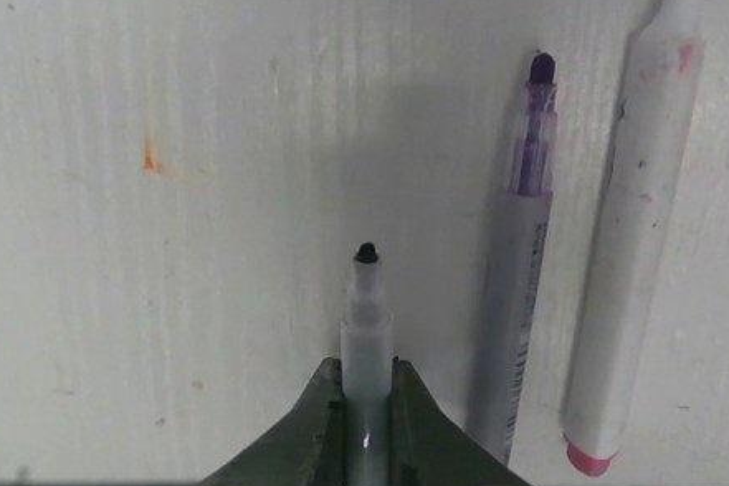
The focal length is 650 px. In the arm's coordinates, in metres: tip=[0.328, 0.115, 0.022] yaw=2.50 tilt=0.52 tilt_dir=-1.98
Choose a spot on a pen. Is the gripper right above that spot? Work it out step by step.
Pen: pixel (662, 78)
Going straight down, the gripper lands at: (369, 374)
Error right in the picture ~ 0.053 m
Error up in the picture ~ 0.066 m
Picture right, in the arm's axes = (cos(yaw), sin(yaw)) = (cos(2.50), sin(2.50)) = (-0.801, 0.598)
Picture up, in the arm's axes = (-sin(yaw), cos(yaw)) = (-0.598, -0.801)
Move = error right * picture right + error up * picture up = 0.053 * (-0.801, 0.598) + 0.066 * (-0.598, -0.801) = (-0.082, -0.021) m
New position = tip + move = (0.328, 0.115) + (-0.082, -0.021) = (0.246, 0.094) m
Length of the move = sqrt((-0.082)**2 + (-0.021)**2) = 0.085 m
Lined up (within 0.02 m)? 0.085 >= 0.02, so no
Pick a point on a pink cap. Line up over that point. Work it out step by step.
Pink cap: pixel (584, 463)
Going straight down, the gripper lands at: (369, 374)
Error right in the picture ~ 0.049 m
Error up in the picture ~ -0.017 m
Picture right, in the arm's axes = (cos(yaw), sin(yaw)) = (cos(2.50), sin(2.50)) = (-0.801, 0.598)
Picture up, in the arm's axes = (-sin(yaw), cos(yaw)) = (-0.598, -0.801)
Move = error right * picture right + error up * picture up = 0.049 * (-0.801, 0.598) + (-0.017) * (-0.598, -0.801) = (-0.029, 0.043) m
New position = tip + move = (0.328, 0.115) + (-0.029, 0.043) = (0.299, 0.158) m
Length of the move = sqrt((-0.029)**2 + 0.043**2) = 0.052 m
Lined up to begin with (within 0.02 m)? 0.052 >= 0.02, so no
